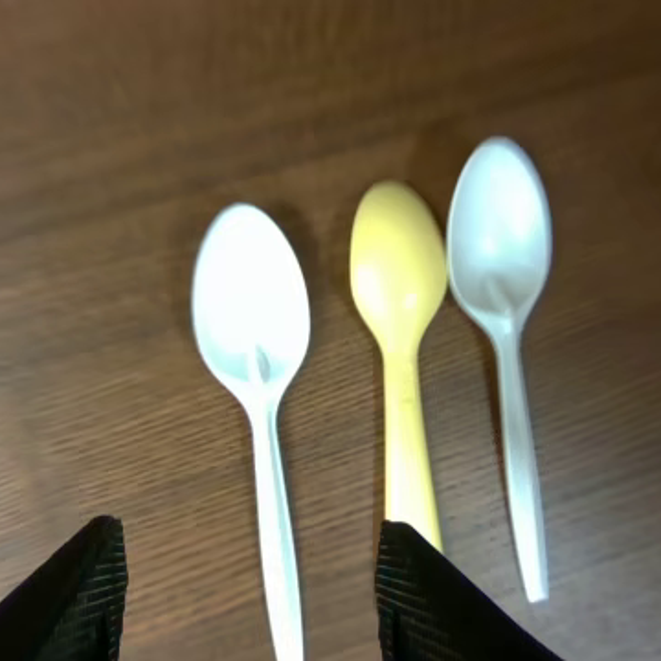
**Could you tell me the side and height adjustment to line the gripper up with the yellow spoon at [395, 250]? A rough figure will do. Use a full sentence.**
Getting the TCP in line with the yellow spoon at [395, 250] takes 0.05 m right and 0.01 m up.

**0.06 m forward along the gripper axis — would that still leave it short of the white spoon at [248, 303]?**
Yep.

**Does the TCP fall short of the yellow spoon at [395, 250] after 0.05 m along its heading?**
Yep.

